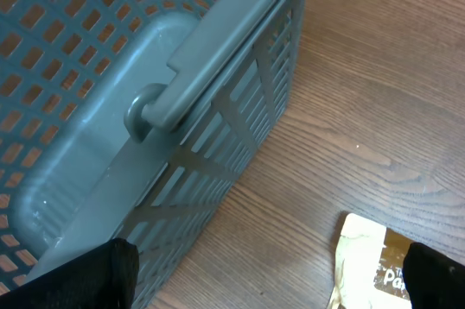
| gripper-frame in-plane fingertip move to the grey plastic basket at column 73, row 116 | left 258 mm, then down 43 mm |
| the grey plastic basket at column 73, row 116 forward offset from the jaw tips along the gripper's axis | 284 mm |
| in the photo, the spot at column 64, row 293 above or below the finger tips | below |
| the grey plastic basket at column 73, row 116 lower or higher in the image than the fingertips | higher |
